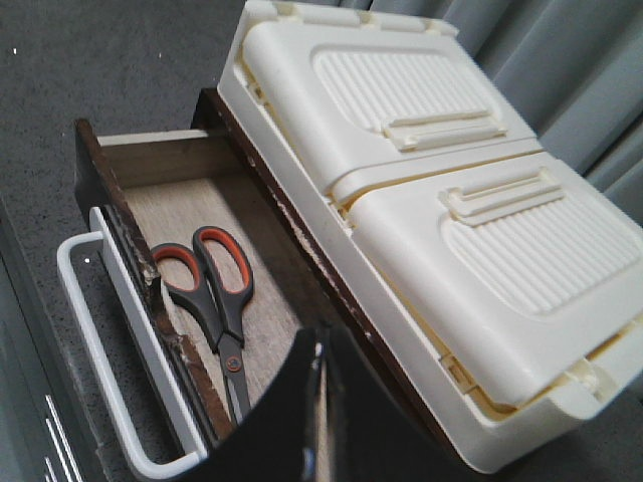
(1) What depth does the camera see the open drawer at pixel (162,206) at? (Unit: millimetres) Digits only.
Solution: 399
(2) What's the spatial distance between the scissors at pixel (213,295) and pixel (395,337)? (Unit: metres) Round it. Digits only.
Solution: 0.15
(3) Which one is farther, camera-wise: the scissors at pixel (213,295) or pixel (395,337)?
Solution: scissors at pixel (213,295)
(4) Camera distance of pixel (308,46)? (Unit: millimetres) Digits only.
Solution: 347
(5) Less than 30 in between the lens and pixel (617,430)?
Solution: Yep
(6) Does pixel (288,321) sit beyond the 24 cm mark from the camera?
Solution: Yep
